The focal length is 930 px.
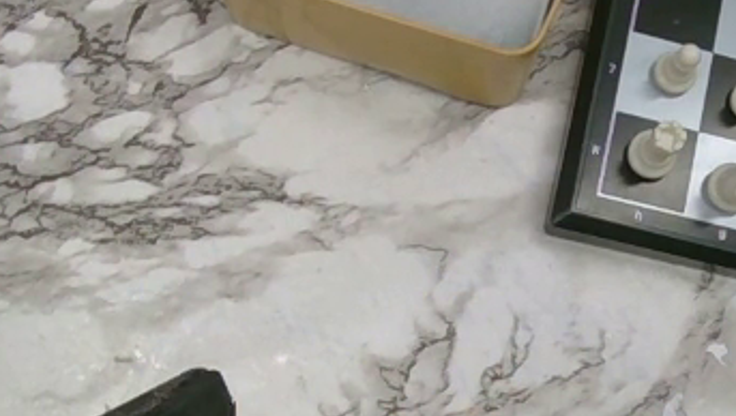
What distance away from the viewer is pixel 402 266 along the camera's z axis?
0.339m

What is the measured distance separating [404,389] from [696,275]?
0.383ft

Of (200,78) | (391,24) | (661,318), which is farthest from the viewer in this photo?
(200,78)

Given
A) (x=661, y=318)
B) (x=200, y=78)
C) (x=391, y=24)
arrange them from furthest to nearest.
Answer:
1. (x=200, y=78)
2. (x=661, y=318)
3. (x=391, y=24)

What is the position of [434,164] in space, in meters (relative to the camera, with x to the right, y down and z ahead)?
(0.026, -0.016, 0.347)

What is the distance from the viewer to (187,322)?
0.338 metres

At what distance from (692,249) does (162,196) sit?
0.621 ft

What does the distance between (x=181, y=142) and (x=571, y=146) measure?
0.139m

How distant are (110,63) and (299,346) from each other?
0.122 m

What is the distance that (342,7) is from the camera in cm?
31.2

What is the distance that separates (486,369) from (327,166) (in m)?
0.093

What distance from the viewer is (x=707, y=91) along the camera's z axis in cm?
33.2

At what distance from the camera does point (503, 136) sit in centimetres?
34.8

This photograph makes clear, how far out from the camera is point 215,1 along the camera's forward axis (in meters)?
0.361

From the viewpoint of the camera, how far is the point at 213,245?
1.125ft

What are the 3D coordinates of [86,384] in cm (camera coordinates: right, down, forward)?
(-9.3, 6.1, 33.4)

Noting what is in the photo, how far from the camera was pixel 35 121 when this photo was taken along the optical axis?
1.161 ft

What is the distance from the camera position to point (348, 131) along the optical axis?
0.350 meters

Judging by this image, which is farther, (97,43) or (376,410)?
(97,43)

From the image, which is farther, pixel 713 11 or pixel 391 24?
pixel 713 11

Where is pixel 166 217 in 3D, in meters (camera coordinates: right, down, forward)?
(-0.068, 0.004, 0.345)

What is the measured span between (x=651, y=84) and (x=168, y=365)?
7.79 inches

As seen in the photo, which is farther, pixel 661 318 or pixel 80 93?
pixel 80 93
